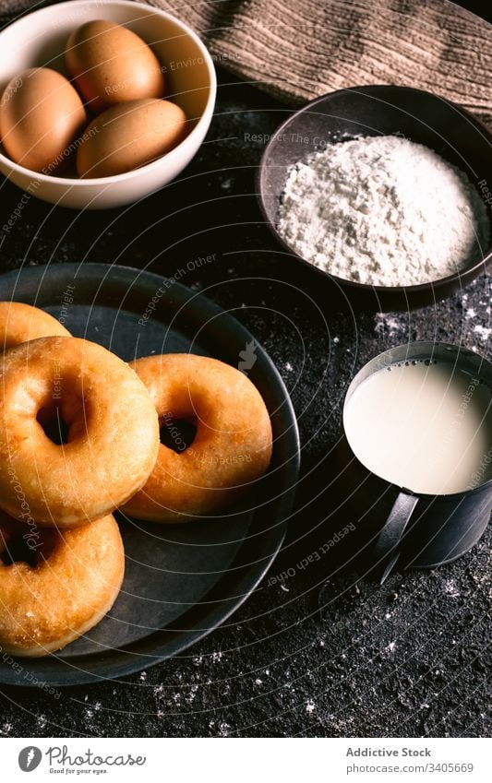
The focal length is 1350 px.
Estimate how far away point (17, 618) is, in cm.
57.8
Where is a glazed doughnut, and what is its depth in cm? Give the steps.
Pixel: (213, 442)
Opposite edges: (193, 516), (211, 359)
Size in the image = √((211 − 193)² + (516 − 359)²) = 158 px
Actual size ≈ 7.3 cm
Depth = focal length × actual size / size in the image = 1350 × 7.3 / 158 = 62.4 cm
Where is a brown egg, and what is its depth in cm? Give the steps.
Pixel: (130, 136)
Opposite edges: (77, 162), (184, 112)
Size in the image = √((184 − 77)² + (162 − 112)²) = 118 px
Actual size ≈ 6.0 cm
Depth = focal length × actual size / size in the image = 1350 × 6.0 / 118 = 68.6 cm
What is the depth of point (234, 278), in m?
0.718
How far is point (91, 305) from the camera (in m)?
0.680
